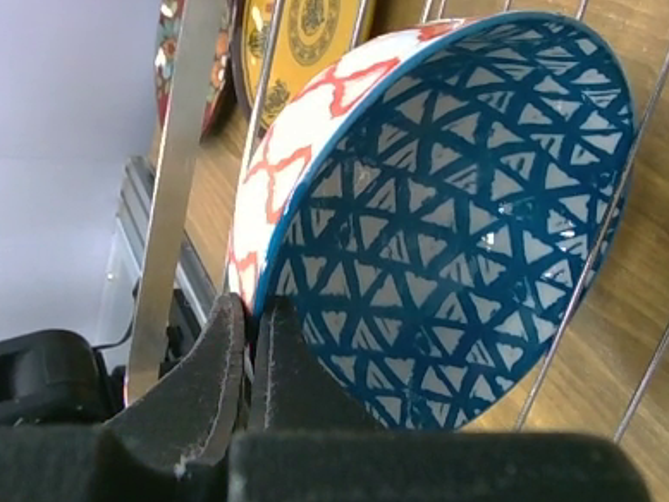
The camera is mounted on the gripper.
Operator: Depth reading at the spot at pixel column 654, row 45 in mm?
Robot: 204 millimeters
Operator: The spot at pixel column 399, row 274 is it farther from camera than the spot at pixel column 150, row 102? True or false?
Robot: False
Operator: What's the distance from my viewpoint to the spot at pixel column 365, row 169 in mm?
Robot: 179 millimeters
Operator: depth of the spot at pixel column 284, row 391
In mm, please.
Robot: 93 millimeters
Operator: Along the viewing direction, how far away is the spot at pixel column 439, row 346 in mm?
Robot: 204 millimeters
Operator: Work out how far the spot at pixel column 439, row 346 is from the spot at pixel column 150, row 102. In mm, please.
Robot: 525 millimeters
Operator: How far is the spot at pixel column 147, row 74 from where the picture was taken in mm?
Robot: 631 millimeters
